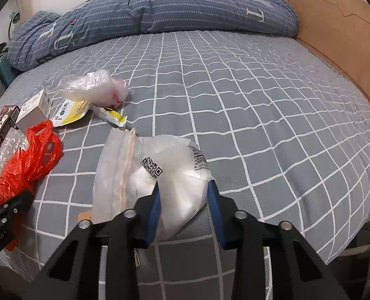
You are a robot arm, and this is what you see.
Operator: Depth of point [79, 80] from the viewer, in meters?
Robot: 0.153 meters from the camera.
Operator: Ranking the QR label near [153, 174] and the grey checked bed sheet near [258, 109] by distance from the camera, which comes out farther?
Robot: The grey checked bed sheet, it's more distant.
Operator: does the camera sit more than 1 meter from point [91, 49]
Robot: nope
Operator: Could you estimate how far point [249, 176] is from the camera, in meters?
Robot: Estimated at 0.152 meters.
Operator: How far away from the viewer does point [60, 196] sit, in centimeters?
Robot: It's about 12.2 centimeters away.
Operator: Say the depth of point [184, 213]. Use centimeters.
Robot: 10.4 centimeters, roughly.
